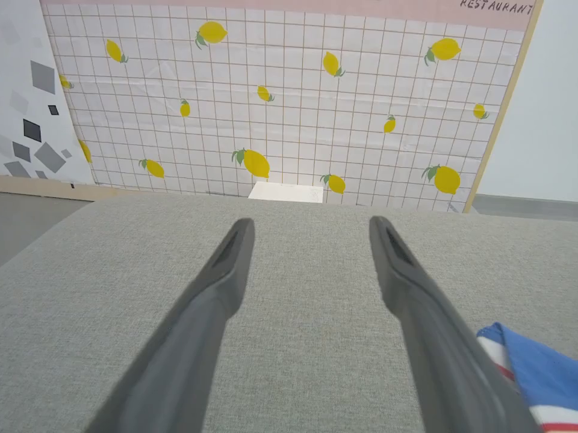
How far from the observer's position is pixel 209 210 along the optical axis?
399mm

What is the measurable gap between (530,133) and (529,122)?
0.04 m

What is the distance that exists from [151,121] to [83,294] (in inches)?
30.16

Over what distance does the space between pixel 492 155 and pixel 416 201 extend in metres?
0.37

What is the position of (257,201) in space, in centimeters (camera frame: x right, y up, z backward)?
(-4.5, 2.2, -42.6)

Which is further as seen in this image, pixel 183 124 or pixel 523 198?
pixel 523 198

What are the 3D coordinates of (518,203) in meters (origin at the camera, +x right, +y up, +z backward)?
(0.905, 0.051, -1.100)

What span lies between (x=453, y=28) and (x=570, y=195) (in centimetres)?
87.8

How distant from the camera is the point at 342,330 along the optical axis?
9.16 inches

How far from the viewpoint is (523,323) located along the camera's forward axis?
0.24 meters

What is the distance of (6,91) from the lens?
90.2 centimetres

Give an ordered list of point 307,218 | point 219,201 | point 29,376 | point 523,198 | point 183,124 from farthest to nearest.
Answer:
point 523,198 → point 183,124 → point 219,201 → point 307,218 → point 29,376

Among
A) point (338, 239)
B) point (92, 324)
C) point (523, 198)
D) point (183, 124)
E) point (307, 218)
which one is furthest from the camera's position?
point (523, 198)

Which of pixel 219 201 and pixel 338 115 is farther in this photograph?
pixel 338 115

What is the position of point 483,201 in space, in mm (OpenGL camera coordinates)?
(769, 61, -1112)

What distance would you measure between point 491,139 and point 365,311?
0.81 m

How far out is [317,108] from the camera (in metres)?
0.82

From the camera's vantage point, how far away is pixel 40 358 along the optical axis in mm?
216

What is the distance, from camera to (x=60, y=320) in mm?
245

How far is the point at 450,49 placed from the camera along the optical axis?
0.70 metres

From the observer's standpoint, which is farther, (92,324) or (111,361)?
(92,324)

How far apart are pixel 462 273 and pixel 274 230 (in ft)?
0.68

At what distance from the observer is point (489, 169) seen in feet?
3.40
